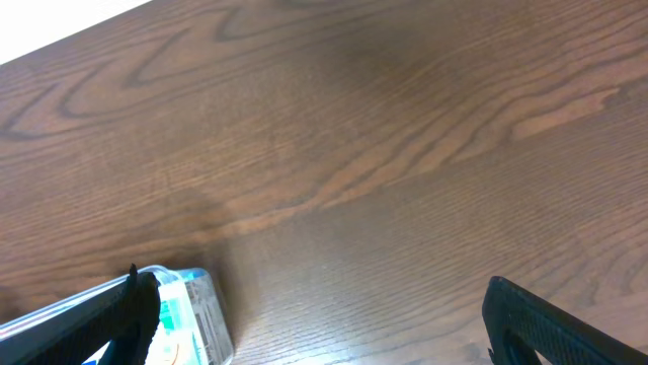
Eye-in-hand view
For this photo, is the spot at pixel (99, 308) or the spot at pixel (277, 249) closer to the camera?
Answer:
the spot at pixel (99, 308)
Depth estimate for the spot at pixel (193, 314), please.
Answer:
0.307 m
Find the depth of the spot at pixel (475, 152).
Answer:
0.357 m
